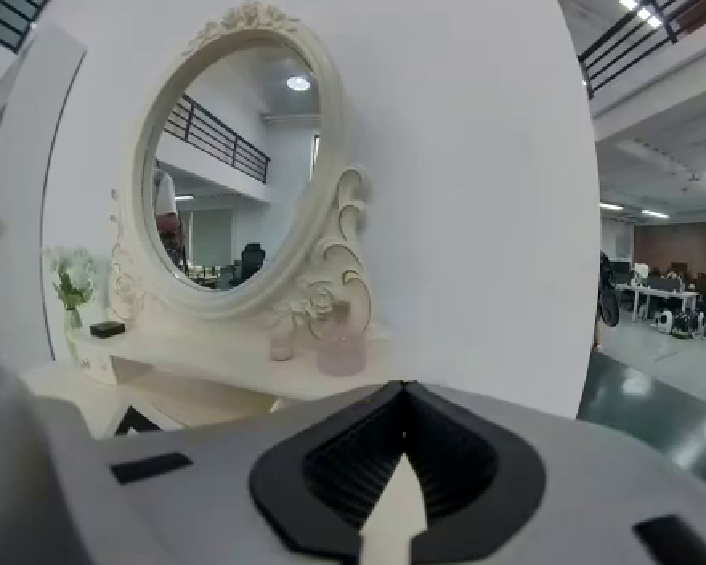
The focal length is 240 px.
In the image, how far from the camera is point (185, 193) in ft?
1.629

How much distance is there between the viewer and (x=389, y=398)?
0.318 ft

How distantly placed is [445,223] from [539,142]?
31.5 centimetres

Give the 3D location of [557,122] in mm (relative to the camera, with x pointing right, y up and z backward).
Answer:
(474, 387, -374)

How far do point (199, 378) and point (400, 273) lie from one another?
39.5 cm

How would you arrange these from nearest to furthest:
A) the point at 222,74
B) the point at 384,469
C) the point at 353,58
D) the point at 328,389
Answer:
the point at 384,469
the point at 328,389
the point at 353,58
the point at 222,74

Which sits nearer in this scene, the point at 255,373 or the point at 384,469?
the point at 384,469

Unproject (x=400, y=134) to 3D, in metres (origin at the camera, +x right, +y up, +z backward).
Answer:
(0.081, 0.281, -0.402)

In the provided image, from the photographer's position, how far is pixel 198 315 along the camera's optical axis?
0.475 meters

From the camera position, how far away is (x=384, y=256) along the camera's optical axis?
0.451 meters

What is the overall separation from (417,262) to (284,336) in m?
0.275

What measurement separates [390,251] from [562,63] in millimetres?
722

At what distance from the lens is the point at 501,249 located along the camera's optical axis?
43.3 cm

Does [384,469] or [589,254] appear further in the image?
[589,254]

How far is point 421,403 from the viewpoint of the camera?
9.1cm

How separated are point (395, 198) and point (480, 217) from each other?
17.8 centimetres

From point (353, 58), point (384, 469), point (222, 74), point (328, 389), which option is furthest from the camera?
point (222, 74)

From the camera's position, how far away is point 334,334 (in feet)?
1.206

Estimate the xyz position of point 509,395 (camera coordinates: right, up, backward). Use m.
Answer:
(0.362, -0.284, -0.477)

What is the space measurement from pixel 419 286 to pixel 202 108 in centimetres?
64.7

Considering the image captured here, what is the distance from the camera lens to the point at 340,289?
0.426 meters

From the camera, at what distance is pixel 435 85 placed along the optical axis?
383mm

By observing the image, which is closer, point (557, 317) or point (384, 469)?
point (384, 469)
